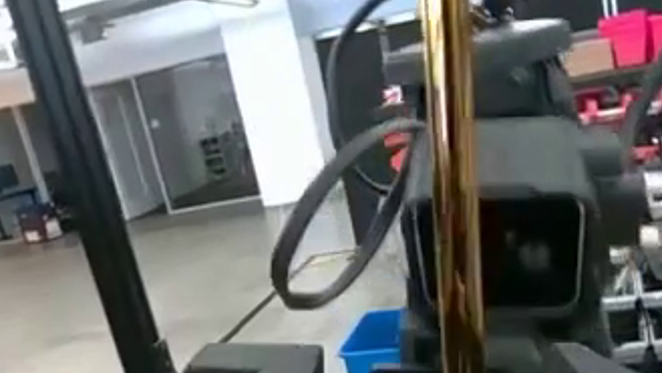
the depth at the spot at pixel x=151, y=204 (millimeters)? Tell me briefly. The spot at pixel x=151, y=204 has a depth from the camera of 5961 mm.
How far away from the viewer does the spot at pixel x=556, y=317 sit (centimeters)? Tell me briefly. The spot at pixel x=556, y=317 is at a depth of 17.5 cm.
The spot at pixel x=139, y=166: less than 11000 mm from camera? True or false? true
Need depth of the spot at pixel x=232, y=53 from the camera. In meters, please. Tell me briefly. The camera is separated from the spot at pixel x=232, y=53 by 5.725 m.
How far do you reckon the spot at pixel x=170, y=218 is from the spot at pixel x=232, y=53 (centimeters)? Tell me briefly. Straight-line distance, the spot at pixel x=170, y=218 to the spot at pixel x=232, y=53: 162.1 cm.
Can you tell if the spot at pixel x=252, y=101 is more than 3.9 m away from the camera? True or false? true
